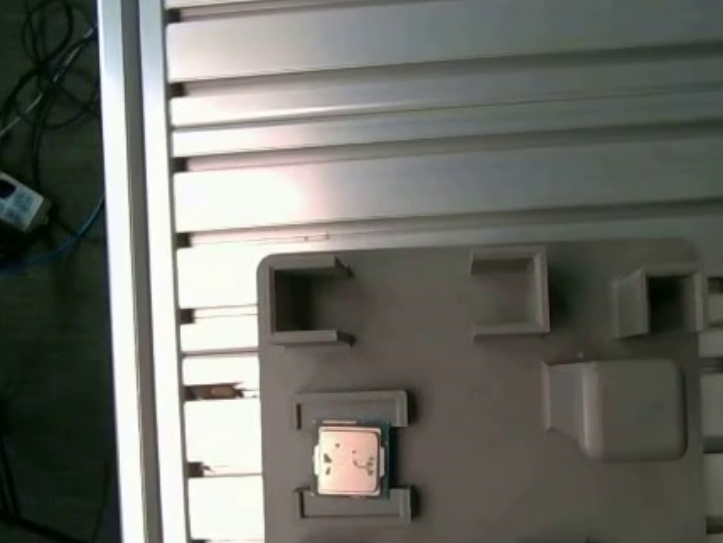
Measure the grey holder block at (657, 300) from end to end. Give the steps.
Actual size ≈ 4.2 cm
Endpoints: (614, 303), (705, 298)
Size in pixels = √((705 - 614)² + (303 - 298)²) = 91 px
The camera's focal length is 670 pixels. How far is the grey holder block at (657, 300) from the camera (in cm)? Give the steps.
Depth = focal length · actual size / size in pixels = 670 · 4.2 / 91 = 30.9 cm
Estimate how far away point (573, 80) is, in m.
0.337
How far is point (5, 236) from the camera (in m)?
1.194
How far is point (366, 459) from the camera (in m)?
0.320
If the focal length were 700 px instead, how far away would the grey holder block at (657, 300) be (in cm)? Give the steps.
Depth = focal length · actual size / size in pixels = 700 · 4.2 / 91 = 32.3 cm
